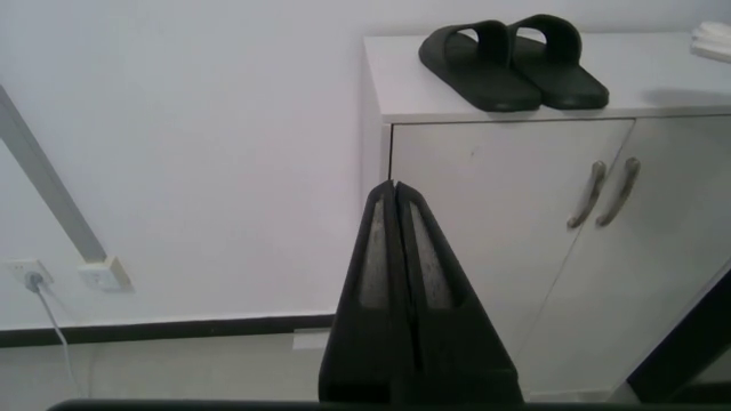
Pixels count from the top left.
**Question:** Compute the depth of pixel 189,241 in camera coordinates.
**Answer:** 0.751 m

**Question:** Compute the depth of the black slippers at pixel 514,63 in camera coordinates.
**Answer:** 0.388 m

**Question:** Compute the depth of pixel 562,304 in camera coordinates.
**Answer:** 0.532 m

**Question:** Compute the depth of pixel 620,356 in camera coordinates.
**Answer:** 0.653 m

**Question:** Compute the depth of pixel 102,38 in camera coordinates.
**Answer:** 0.525 m

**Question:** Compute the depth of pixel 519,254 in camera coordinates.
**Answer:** 0.454 m

